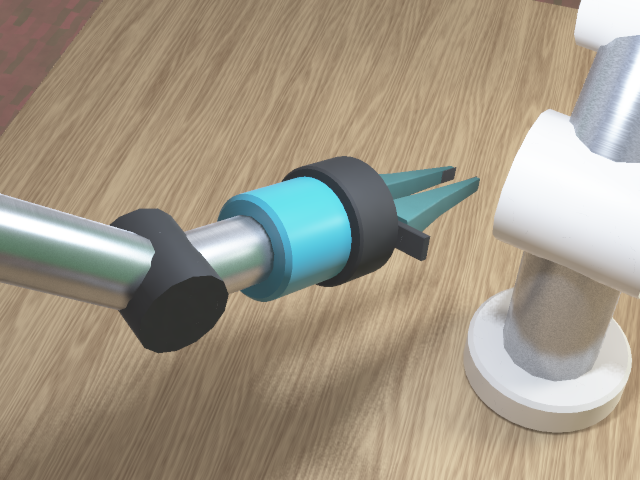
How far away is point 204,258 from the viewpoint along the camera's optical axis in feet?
2.060

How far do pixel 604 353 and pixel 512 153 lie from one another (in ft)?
0.974

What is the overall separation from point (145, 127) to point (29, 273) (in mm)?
633

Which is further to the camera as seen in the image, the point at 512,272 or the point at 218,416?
the point at 512,272

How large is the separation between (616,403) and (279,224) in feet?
1.385

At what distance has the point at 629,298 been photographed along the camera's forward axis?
104.7 cm

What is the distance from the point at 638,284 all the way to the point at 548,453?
192 mm

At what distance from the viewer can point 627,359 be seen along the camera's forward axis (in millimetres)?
950

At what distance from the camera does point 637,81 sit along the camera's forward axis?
2.590 feet

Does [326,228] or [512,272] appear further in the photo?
[512,272]

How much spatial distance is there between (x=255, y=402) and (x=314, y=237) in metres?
0.306

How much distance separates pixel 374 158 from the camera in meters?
1.165

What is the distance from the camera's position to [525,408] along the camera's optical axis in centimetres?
91.9

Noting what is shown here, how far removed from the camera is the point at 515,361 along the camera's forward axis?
938 mm

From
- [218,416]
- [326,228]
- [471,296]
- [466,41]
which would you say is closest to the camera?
[326,228]

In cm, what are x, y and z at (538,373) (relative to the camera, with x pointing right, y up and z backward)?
(17.9, -10.9, -92.9)

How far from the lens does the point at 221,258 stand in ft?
2.096

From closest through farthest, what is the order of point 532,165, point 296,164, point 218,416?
point 532,165 < point 218,416 < point 296,164

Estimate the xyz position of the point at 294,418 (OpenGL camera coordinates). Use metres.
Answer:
(-0.021, -0.147, -0.933)

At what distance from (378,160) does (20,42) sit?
1.817m

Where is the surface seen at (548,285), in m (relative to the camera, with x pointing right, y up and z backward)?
(0.174, -0.035, -0.862)

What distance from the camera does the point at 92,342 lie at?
3.209ft

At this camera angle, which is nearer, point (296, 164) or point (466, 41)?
point (296, 164)
